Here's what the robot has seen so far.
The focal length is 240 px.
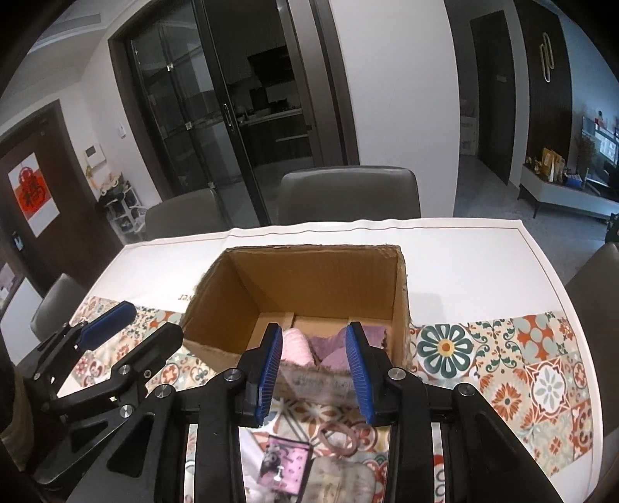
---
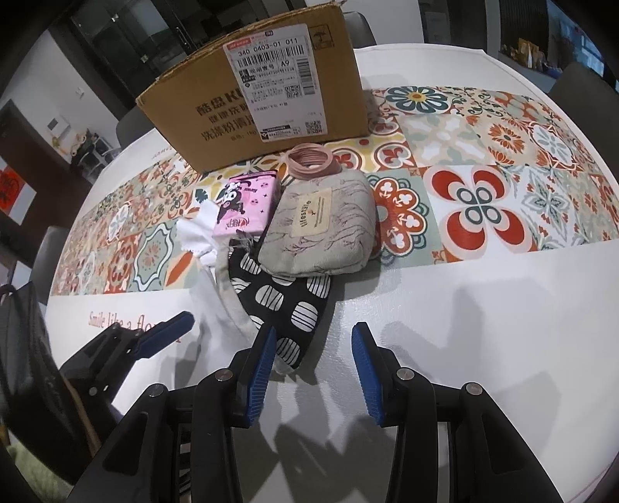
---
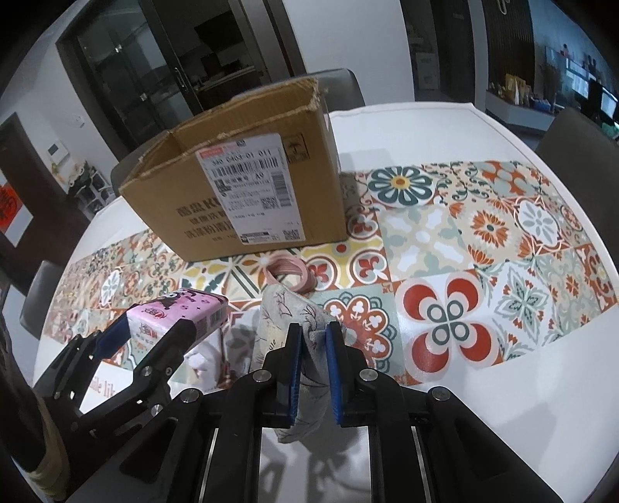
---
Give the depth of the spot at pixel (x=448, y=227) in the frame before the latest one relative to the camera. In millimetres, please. 160
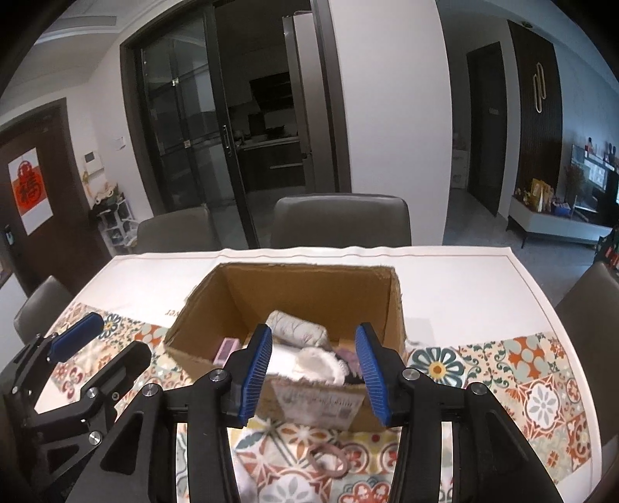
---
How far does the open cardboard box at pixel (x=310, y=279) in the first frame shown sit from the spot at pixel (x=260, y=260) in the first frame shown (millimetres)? 69
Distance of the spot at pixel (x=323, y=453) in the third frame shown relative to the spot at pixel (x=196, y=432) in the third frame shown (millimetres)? 141
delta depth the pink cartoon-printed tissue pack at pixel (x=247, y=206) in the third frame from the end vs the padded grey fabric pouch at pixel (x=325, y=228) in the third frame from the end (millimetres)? 36
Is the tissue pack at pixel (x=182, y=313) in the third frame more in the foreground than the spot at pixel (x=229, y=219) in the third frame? yes
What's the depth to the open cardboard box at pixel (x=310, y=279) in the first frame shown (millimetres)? 311
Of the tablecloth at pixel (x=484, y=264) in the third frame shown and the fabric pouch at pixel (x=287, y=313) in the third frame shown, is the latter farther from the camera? no
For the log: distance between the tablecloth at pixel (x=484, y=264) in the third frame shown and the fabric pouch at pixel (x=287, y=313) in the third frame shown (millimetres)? 200
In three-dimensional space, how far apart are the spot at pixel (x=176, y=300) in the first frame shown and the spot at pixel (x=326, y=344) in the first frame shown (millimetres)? 371
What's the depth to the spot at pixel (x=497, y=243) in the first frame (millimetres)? 413
